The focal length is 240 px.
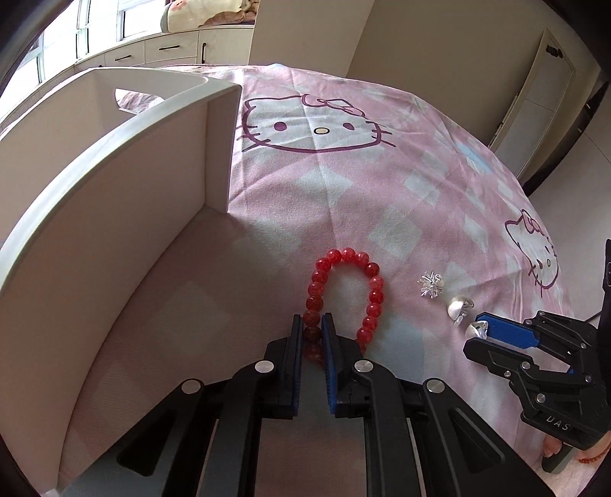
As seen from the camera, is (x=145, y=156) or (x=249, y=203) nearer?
(x=145, y=156)

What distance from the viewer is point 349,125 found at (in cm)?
22.2

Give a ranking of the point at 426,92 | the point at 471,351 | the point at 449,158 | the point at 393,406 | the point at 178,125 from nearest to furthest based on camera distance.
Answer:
1. the point at 393,406
2. the point at 178,125
3. the point at 471,351
4. the point at 449,158
5. the point at 426,92

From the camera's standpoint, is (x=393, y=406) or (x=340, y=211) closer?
(x=393, y=406)

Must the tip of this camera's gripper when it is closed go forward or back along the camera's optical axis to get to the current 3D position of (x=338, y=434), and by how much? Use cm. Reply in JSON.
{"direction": "back", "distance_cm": 2.8}

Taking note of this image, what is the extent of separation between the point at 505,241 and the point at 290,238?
254mm

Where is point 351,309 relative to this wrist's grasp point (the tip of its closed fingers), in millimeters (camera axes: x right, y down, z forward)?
(27, -7, 11)

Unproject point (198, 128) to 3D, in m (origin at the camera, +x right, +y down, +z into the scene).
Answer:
(-0.056, -0.068, 0.094)

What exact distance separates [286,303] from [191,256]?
0.068 m

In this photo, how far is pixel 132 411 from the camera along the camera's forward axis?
82mm

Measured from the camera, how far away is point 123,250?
89 mm

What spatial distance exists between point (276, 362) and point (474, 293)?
175 mm

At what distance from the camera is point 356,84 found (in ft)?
1.031

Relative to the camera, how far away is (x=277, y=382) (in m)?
0.075

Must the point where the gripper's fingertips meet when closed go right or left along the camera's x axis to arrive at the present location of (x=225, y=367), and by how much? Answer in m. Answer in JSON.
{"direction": "left", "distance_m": 0.043}

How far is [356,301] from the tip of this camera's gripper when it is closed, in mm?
36

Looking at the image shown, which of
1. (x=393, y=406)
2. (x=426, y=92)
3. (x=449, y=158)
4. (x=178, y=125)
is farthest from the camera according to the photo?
(x=426, y=92)

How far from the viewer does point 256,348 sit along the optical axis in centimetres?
11.9

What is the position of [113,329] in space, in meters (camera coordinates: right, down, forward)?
(-0.117, 0.039, 0.101)

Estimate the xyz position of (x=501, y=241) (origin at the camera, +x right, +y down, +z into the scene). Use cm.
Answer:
(22.3, -2.7, 20.3)

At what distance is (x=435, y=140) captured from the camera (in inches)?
10.51

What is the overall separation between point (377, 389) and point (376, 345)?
0.232 ft

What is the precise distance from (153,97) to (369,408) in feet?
1.289

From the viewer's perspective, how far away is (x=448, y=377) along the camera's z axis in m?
0.131

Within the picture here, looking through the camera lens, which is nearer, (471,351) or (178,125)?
(178,125)

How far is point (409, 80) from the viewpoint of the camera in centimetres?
70.2

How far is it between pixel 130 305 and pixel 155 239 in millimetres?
44
